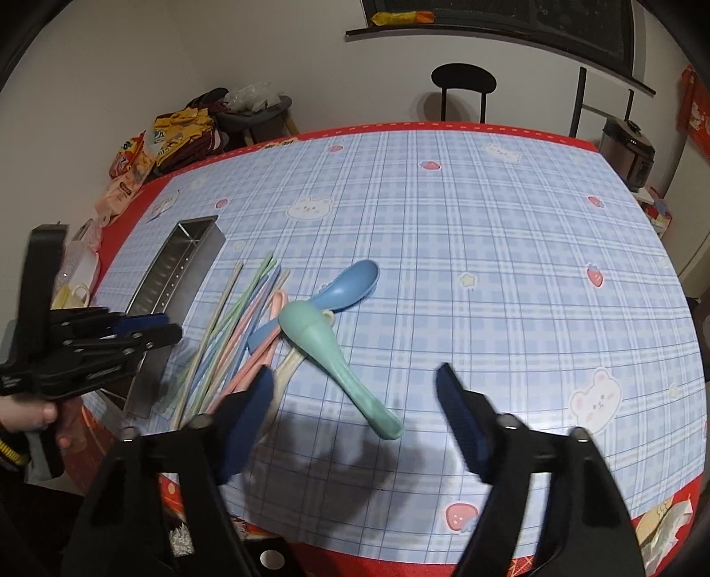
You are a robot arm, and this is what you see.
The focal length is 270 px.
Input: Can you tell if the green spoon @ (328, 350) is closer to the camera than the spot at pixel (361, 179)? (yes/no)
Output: Yes.
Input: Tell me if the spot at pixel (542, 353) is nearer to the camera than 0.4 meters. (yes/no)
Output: Yes.
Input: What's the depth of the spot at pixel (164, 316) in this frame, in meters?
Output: 0.21 meters.
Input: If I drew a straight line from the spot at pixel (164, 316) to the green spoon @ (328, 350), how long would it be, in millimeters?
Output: 161 millimeters.
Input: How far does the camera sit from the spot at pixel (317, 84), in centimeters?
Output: 95 centimeters.
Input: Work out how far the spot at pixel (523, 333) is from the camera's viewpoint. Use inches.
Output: 8 inches.
